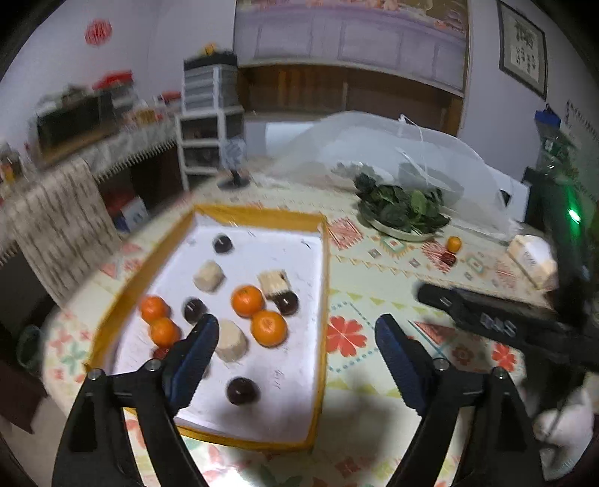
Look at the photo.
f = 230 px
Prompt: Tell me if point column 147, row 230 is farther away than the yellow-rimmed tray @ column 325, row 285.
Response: yes

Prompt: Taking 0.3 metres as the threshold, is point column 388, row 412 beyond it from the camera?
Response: no

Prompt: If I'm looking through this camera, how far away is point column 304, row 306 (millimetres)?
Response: 266 millimetres from the camera.

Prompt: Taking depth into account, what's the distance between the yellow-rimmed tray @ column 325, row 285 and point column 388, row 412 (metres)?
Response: They're about 0.156 metres apart.

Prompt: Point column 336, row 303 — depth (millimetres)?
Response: The camera is 277 millimetres from point column 336, row 303.

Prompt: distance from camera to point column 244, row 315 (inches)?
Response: 9.4 inches, roughly.

